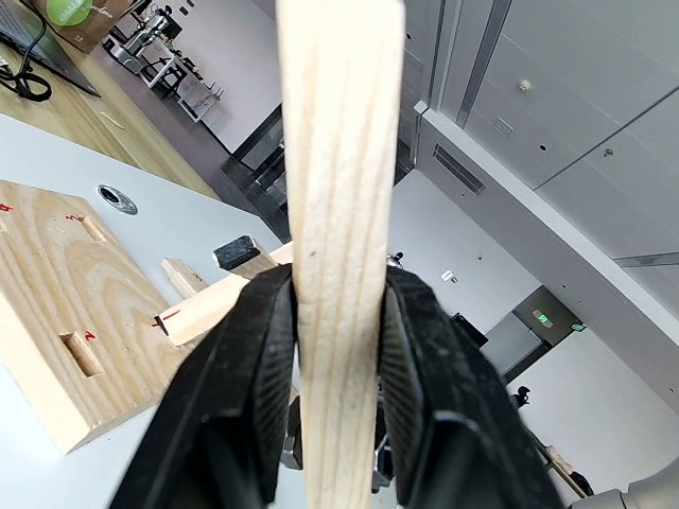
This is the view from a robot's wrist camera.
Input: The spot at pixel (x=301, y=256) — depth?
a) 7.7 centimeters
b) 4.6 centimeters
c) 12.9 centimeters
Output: a
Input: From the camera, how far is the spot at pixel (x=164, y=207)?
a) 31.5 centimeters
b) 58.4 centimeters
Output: b
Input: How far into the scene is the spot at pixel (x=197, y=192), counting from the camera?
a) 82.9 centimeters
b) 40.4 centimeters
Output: a
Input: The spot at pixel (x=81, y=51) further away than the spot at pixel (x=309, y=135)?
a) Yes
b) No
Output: a
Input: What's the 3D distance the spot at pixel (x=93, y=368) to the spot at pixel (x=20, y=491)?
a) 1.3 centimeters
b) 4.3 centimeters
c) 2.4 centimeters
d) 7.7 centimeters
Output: d
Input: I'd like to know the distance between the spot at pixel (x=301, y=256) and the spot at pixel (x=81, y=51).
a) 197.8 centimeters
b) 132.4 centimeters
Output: b
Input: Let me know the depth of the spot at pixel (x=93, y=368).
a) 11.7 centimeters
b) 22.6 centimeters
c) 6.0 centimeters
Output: b
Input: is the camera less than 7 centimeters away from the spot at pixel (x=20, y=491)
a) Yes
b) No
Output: b
